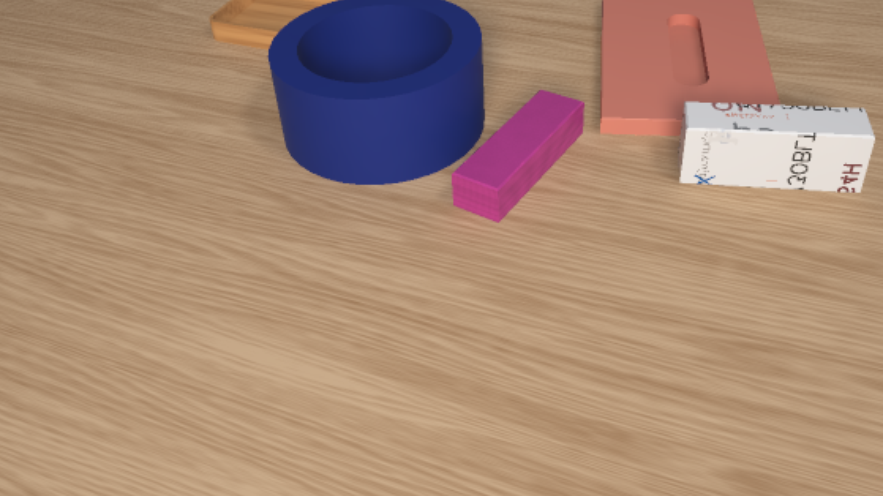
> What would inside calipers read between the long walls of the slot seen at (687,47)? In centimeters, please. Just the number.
1.7
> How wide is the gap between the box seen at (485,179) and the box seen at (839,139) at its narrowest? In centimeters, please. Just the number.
4.6
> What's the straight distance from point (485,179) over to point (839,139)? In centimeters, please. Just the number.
14.7
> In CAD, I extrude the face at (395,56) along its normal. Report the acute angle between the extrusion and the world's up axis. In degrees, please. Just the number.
90
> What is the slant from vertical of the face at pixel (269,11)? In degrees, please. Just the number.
90
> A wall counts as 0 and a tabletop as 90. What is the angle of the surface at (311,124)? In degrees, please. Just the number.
0
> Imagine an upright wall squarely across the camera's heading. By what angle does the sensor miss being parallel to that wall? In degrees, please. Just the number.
42
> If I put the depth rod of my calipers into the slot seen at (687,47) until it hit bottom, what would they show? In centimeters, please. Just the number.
0.7
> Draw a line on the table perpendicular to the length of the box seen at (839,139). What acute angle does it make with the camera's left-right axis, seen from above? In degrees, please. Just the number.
77
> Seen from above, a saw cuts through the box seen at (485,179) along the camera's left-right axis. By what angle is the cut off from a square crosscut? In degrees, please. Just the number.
37
